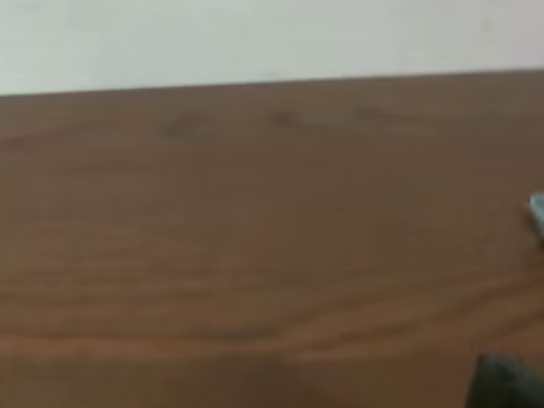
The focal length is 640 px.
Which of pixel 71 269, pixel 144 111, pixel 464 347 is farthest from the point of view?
pixel 144 111

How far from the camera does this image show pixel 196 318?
0.346 metres

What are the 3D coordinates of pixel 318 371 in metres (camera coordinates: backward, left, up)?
(-0.322, -0.021, -0.080)

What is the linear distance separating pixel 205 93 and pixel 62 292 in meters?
0.289

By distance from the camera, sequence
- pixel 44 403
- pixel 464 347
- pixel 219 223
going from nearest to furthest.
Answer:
pixel 44 403 < pixel 464 347 < pixel 219 223

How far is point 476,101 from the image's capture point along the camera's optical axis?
59.1 centimetres

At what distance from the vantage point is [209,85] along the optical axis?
0.606 m

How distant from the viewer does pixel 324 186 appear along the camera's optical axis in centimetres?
46.3

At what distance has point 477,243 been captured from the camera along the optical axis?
416mm

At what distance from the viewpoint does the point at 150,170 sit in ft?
1.549

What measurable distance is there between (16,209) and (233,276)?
16.4 cm

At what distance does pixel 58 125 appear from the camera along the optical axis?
0.531 metres

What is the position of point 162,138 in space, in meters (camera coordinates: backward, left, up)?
(-0.515, 0.090, 0.053)

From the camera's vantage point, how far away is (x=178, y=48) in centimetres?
58.2

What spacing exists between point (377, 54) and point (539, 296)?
1.014ft

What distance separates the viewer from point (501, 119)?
0.561 metres

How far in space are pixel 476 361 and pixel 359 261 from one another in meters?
0.087

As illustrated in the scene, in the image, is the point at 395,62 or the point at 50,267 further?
the point at 395,62

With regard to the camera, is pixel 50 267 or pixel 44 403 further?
pixel 50 267

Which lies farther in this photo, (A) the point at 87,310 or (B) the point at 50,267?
(B) the point at 50,267

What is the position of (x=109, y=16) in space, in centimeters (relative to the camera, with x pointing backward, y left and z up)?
(-55.6, 14.6, 16.9)

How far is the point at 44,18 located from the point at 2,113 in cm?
9.4

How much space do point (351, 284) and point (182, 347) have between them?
10.5cm
